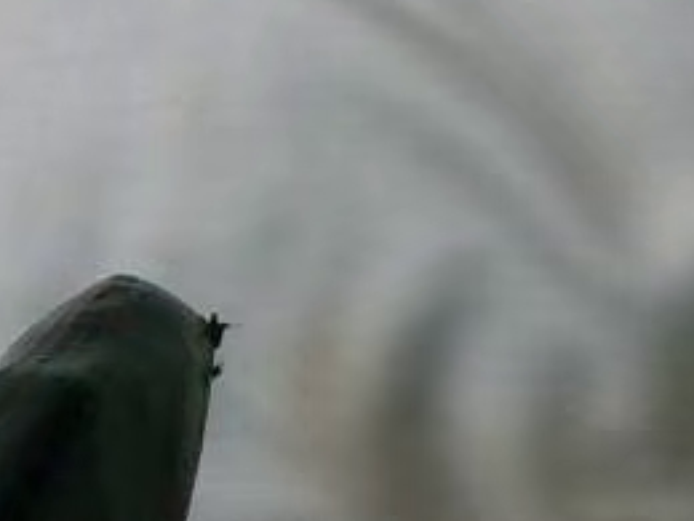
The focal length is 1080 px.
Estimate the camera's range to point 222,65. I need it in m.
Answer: 0.147m or so.
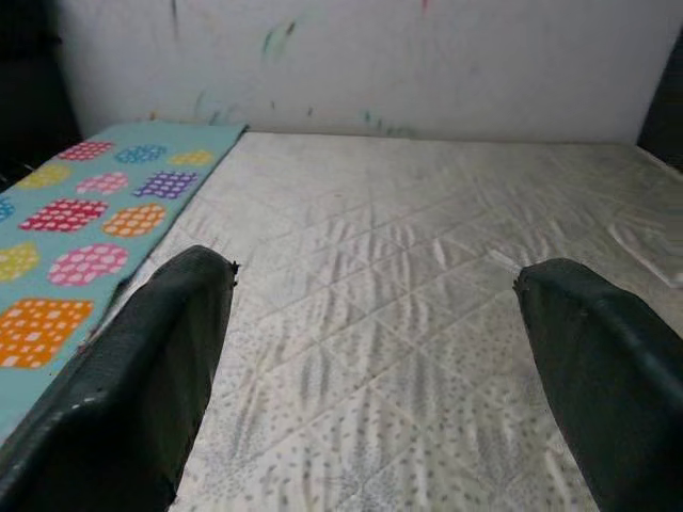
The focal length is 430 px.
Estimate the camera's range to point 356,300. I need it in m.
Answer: 0.715m or so.
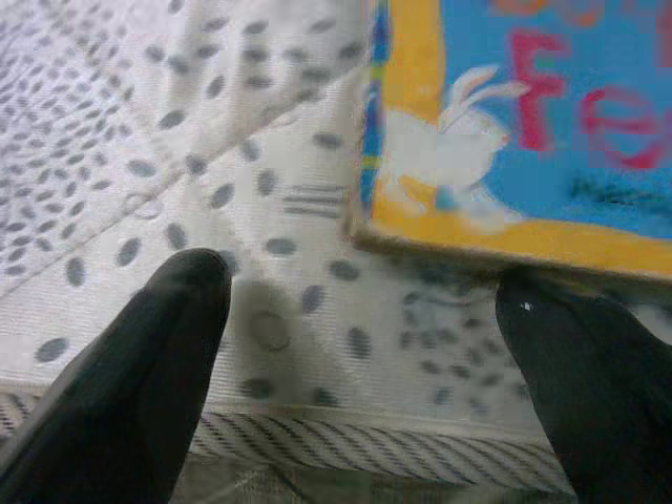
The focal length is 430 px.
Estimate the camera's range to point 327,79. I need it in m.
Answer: 0.133m or so.
